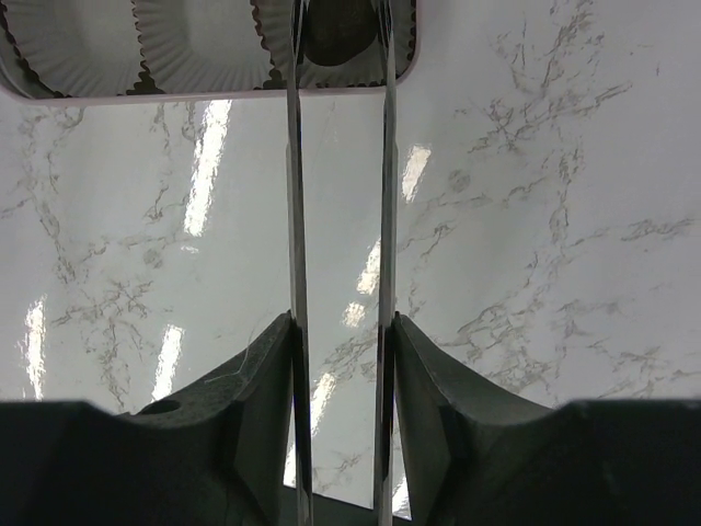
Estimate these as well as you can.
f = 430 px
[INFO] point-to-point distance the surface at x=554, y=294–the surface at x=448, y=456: 24 cm.
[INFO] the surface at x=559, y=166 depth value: 24 cm.
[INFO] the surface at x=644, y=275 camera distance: 26 cm.
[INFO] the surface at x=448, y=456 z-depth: 6 cm.
